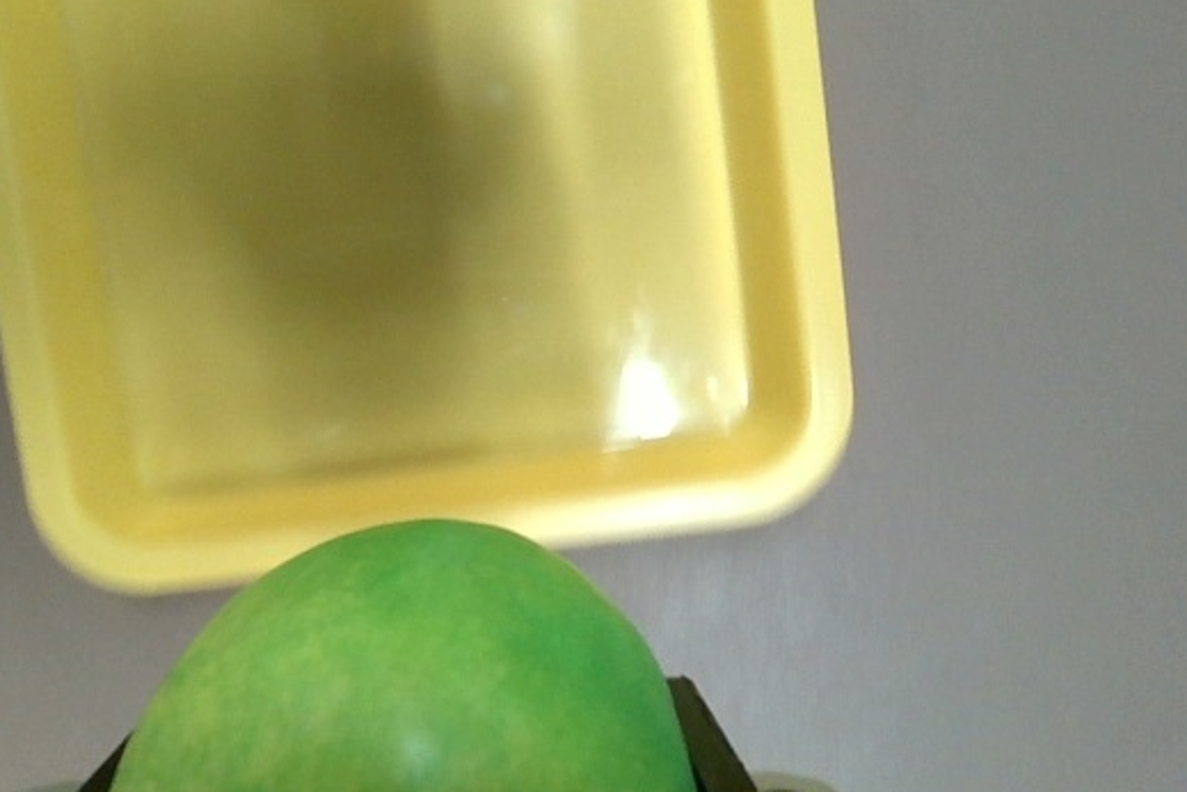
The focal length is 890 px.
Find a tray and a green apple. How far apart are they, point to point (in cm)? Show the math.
Tray: at (403, 177), depth ≈ 29.8 cm
Green apple: at (419, 731), depth ≈ 9.8 cm
Gap in the image plane ≈ 10.9 cm
Depth gap = 29.8 - 9.8 = 20.0 cm
Straight-line distance = √(gap in the image plane² + depth gap²) = √(10.9² + 20.0²) = 22.8 cm
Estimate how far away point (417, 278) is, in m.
0.300
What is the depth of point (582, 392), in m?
0.301
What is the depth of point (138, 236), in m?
0.303
